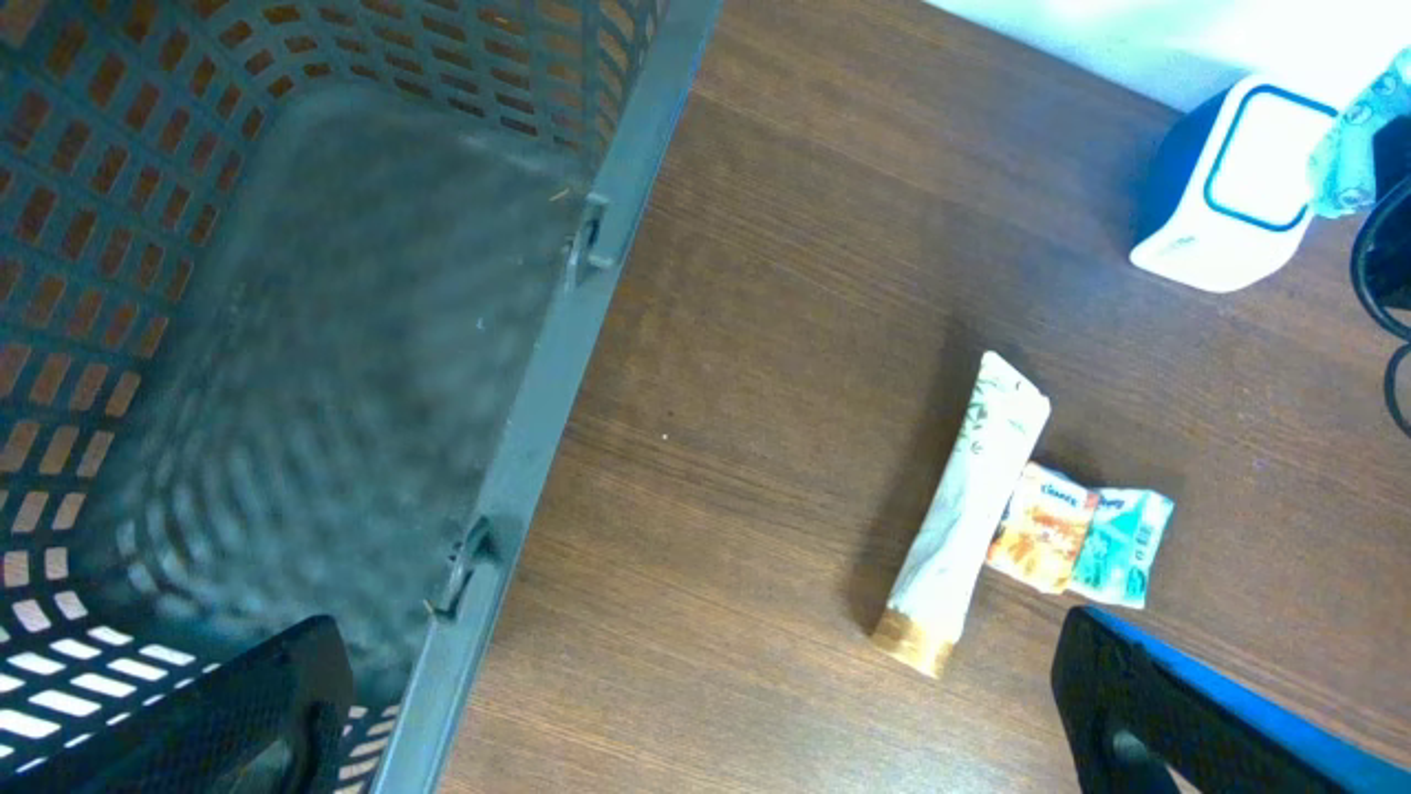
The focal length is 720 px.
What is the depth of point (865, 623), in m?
0.488
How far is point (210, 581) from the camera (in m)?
0.446
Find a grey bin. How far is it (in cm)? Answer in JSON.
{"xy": [325, 186], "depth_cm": 48.7}
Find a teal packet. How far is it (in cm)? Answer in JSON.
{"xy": [1134, 510], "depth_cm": 47.9}
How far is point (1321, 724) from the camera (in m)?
0.510
